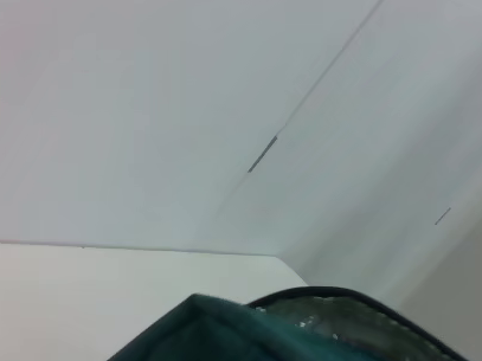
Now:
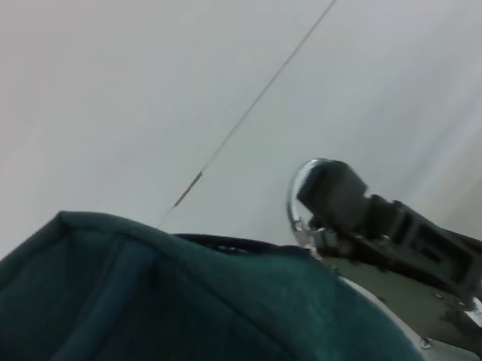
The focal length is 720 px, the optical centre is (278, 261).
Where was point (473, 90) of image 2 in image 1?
out of view
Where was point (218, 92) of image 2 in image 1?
[294, 53]
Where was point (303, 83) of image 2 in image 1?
[387, 34]
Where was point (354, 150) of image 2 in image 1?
[440, 99]
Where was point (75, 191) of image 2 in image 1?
[144, 166]
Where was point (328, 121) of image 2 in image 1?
[413, 71]
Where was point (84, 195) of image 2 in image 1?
[154, 170]
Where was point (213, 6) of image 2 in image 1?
out of view
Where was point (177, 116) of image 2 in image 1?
[250, 82]
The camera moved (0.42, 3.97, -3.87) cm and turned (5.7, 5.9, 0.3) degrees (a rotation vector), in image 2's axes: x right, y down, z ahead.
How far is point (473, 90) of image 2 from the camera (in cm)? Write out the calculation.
In image 1: out of view, so can't triangulate
Depth ≈ 125.1 cm
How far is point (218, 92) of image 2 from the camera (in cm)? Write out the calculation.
In image 1: (294, 53)
Lens distortion: small
Without the rotation = (294, 53) rotated by (-5.7, -5.9, -0.3) degrees = (219, 128)
Parallax in y = 128 - 92 = 36 px
Pixels from centre = 128 - 261 = -133 px
Depth = (focal length · move down - pixels from centre · move ahead) / parallax = (720 · 3.97 - (-133) · (-3.87)) / 36 = (2858.4 - 514.71) / 36 = 2343.69 / 36 = 65.1 cm
